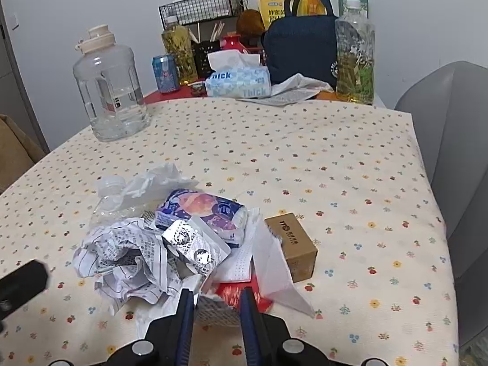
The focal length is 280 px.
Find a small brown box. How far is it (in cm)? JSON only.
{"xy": [292, 246], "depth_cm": 18.9}
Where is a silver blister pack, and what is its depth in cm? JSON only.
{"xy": [192, 244], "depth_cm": 17.9}
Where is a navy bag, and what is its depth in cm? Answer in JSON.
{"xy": [302, 49], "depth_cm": 51.7}
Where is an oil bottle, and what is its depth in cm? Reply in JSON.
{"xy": [353, 55], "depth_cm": 42.1}
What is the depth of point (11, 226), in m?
0.332
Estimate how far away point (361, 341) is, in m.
0.156
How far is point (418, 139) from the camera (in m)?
0.453
